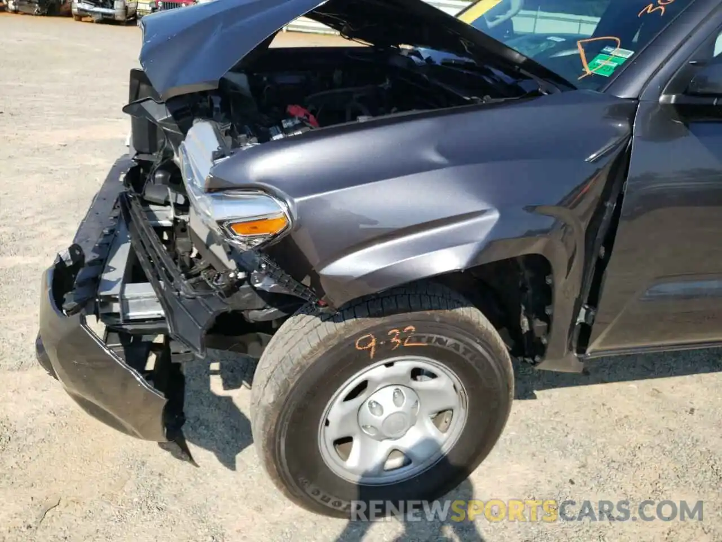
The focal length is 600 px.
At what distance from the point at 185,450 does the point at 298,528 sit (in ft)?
1.72

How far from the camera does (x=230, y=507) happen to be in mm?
2344

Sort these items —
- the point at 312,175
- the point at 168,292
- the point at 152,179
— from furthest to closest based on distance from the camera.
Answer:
the point at 152,179, the point at 168,292, the point at 312,175

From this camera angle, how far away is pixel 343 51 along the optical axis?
3521 mm

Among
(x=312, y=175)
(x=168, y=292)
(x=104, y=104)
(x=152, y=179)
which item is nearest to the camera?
(x=312, y=175)

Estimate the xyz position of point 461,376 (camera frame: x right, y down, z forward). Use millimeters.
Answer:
(365, 383, 2176)

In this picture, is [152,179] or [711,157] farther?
[152,179]

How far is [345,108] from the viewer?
9.98 ft

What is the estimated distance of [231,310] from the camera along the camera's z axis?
217cm

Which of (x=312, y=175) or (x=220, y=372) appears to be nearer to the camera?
(x=312, y=175)

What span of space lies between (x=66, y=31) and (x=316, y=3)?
15.8 metres

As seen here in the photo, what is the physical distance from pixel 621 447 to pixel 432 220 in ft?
5.44

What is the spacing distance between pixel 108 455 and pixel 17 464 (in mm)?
349

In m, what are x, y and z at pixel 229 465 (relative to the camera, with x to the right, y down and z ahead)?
(-0.56, 0.83, 2.55)

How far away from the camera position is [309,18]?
2895mm

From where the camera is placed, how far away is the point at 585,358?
7.82ft

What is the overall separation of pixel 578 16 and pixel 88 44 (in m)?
13.4

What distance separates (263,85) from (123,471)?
1940 mm

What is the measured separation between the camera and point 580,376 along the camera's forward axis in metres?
3.24

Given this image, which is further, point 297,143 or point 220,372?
point 220,372

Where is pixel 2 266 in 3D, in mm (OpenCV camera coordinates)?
(-2298, -31, 3826)

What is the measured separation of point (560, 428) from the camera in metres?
2.86

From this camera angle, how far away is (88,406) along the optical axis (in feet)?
7.30
